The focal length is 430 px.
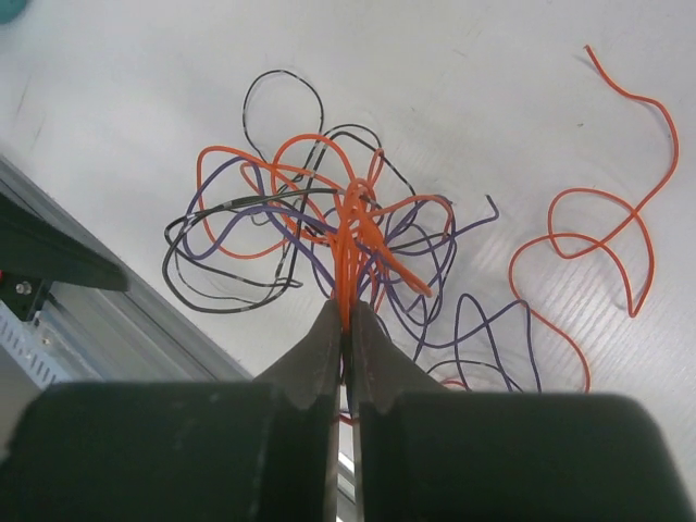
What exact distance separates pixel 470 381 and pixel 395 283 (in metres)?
0.080

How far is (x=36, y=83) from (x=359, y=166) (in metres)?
0.356

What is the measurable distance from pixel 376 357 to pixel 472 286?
192mm

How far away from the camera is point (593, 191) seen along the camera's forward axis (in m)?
0.251

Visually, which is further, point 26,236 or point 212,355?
point 212,355

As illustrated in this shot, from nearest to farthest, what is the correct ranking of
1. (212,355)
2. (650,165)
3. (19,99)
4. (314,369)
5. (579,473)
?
(579,473)
(314,369)
(650,165)
(212,355)
(19,99)

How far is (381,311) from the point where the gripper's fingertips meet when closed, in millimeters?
146

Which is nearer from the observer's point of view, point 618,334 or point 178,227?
point 618,334

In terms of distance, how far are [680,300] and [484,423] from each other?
0.879 ft

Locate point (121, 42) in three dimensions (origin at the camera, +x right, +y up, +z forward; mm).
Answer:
(-208, 196, 378)

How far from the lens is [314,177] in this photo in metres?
0.310

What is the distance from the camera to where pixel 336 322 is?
121 mm

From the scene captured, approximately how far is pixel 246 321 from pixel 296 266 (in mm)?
61

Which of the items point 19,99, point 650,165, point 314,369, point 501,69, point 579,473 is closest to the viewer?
point 579,473

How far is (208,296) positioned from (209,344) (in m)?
0.039

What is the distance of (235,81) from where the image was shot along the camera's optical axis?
336mm

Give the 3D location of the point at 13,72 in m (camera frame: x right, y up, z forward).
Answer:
(-0.345, 0.192, 0.428)

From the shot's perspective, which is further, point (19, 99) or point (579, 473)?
point (19, 99)

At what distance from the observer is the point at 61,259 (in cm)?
15.7

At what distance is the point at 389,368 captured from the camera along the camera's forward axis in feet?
0.290

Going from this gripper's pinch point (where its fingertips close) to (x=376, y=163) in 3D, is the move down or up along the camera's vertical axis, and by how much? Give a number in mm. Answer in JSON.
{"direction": "up", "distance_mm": 86}

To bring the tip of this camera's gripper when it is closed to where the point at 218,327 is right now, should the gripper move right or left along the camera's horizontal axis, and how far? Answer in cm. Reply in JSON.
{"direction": "left", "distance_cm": 10.6}

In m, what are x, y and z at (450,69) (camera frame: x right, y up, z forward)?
(0.065, 0.128, 0.282)

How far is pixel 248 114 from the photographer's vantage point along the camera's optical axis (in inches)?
13.04

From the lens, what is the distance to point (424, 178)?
0.285 m

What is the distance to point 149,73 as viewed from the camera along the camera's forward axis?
0.366 m

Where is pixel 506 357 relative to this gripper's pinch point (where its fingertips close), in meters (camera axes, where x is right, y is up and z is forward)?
(0.097, -0.042, 0.115)
